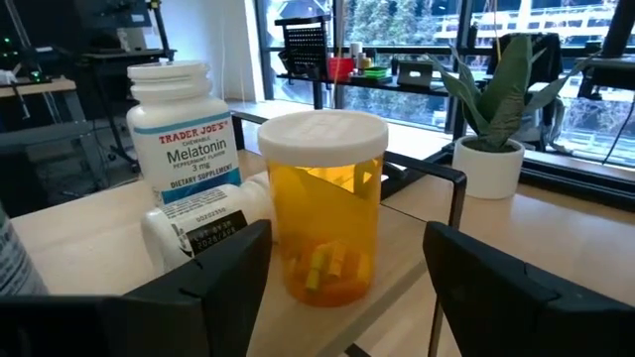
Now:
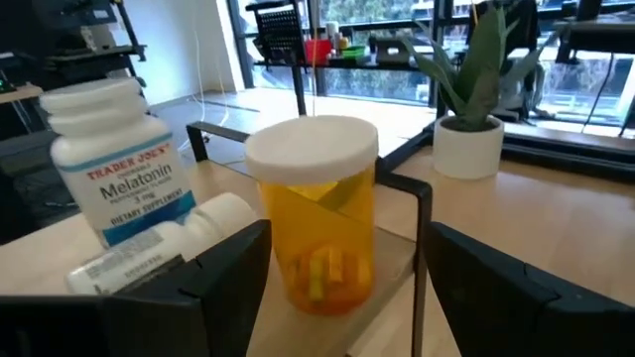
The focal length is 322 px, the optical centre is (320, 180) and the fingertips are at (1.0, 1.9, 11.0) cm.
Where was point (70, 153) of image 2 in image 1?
[148, 117]
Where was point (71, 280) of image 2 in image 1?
[150, 218]
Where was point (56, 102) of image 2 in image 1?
[139, 72]
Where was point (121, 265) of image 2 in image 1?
[193, 211]
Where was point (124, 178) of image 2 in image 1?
[187, 146]
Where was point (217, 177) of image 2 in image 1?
[251, 166]
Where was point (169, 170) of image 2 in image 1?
[224, 145]
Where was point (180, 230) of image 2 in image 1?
[238, 191]
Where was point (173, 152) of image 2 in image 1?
[229, 129]
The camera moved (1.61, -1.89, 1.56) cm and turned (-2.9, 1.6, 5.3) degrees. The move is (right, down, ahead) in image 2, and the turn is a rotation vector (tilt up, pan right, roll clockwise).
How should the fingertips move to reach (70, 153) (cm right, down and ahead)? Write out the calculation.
In image 1: (148, 117)
Lens distortion: small
Without the rotation = (148, 117) rotated by (2.9, -1.6, -5.3) degrees = (128, 116)
Disparity in x = 128 - 70 = 58 px
Pixels from centre = 128 - 320 = -192 px
Depth = (focal length * move right - pixels from centre * move ahead) / disparity = (322 * 1.61 - (-192) * 1.56) / 58 = (518.42 - (-299.52)) / 58 = 817.94 / 58 = 14.1 cm
Right of the camera ~ -11.1 cm
Down from the camera ~ -1.2 cm
Offset = (right, down, depth) - fingertips = (-11.1, -1.2, 14.1) - (1.0, 1.9, 11.0) = (-12.1, -3.1, 3.1) cm
Would closing now pinch that exact spot? no
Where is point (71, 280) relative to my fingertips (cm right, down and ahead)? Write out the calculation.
In image 1: (150, 218)
Lens distortion: small
Without the rotation = (150, 218) rotated by (2.9, -1.6, -5.3) degrees = (143, 218)
Disparity in x = 143 - 71 = 72 px
Pixels from centre = 143 - 320 = -177 px
Depth = (focal length * move right - pixels from centre * move ahead) / disparity = (322 * 1.61 - (-177) * 1.56) / 72 = (518.42 - (-276.12)) / 72 = 794.54 / 72 = 11.0 cm
Right of the camera = (x - centre x) * depth / focal length = (71 - 320) * 11.0 / 322 = -8.5 cm
Down from the camera = (y - centre y) * depth / focal length = (280 - 180) * 11.0 / 322 = 3.4 cm
Offset = (right, down, depth) - fingertips = (-8.5, 3.4, 11.0) - (1.0, 1.9, 11.0) = (-9.5, 1.5, 0.0) cm
Would closing now pinch that exact spot? no
